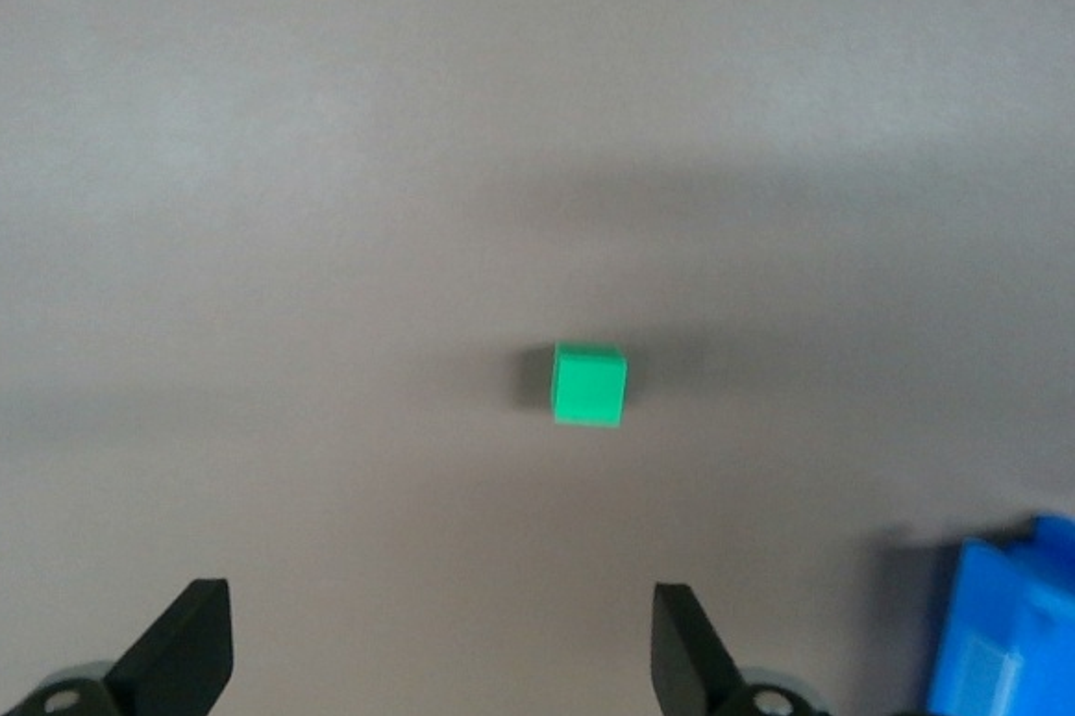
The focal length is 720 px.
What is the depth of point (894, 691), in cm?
45.9
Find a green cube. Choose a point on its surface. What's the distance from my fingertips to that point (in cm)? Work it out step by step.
Where the fingertips would meet: at (443, 628), depth ≈ 16.4 cm
Green cube: at (587, 372), depth ≈ 37.2 cm
Forward = object depth - fingertip depth = 37.2 - 16.4 = 20.8 cm
Right of the fingertips ≈ 6.1 cm
Down from the fingertips ≈ -5.4 cm
Straight-line distance = sqrt(forward^2 + right^2 + down^2) = sqrt(20.8^2 + 6.1^2 + (-5.4)^2) = 22.3 cm
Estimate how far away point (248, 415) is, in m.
0.411
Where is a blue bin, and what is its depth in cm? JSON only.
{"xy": [1003, 681], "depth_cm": 39.0}
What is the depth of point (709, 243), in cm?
39.4
